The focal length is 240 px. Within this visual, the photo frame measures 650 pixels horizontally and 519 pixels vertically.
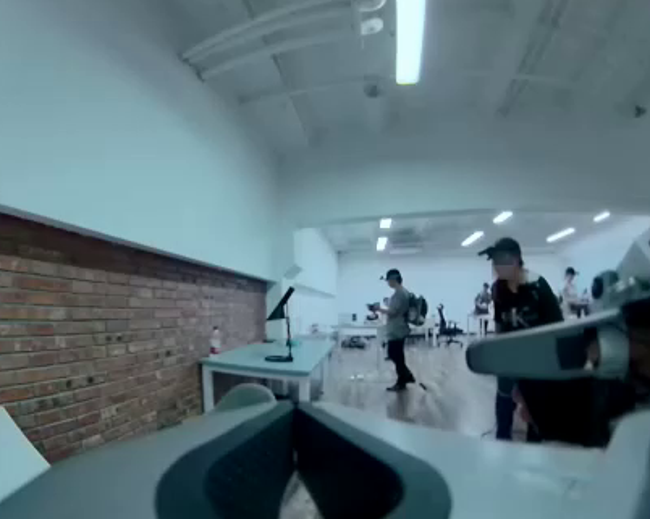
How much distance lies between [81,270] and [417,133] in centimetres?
339.0

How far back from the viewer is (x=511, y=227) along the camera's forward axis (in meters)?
5.220

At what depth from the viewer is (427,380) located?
323.7 centimetres

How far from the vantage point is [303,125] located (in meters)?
2.623

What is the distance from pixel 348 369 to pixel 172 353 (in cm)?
327.3

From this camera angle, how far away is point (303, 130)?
2670mm

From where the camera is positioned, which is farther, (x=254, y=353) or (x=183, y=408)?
(x=254, y=353)

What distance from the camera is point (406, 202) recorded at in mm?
2669

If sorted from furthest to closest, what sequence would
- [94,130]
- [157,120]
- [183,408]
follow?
[183,408] > [157,120] > [94,130]

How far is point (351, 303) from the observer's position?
233.17 inches

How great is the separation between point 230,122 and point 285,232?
4.405ft

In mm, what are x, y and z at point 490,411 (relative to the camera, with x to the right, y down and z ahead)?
(1754, 1491, 2028)

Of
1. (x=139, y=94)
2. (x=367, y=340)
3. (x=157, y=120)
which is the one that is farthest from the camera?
(x=367, y=340)

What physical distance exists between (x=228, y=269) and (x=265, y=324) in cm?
112.8

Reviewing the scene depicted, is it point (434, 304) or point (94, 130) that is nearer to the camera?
point (94, 130)

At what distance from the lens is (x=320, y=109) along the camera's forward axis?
2.600 meters

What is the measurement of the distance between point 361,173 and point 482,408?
9.586 feet

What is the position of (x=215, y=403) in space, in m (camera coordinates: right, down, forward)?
(-0.815, 1.103, 1.549)

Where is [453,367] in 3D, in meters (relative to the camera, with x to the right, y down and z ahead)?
(2.272, 1.813, 3.814)

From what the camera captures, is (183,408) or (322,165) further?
(322,165)

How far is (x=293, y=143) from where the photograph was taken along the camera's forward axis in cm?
294.2

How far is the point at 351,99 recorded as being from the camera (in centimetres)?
247.5

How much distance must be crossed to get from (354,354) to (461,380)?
2.358 meters
